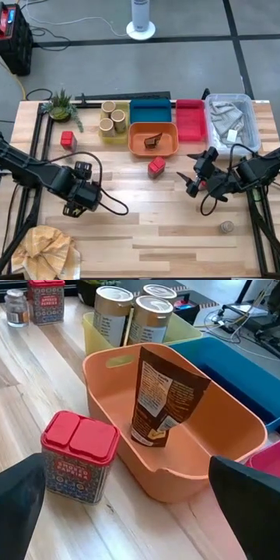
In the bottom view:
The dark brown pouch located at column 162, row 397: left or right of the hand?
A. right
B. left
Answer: A
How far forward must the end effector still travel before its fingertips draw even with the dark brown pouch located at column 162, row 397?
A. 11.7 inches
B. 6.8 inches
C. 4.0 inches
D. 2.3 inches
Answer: B
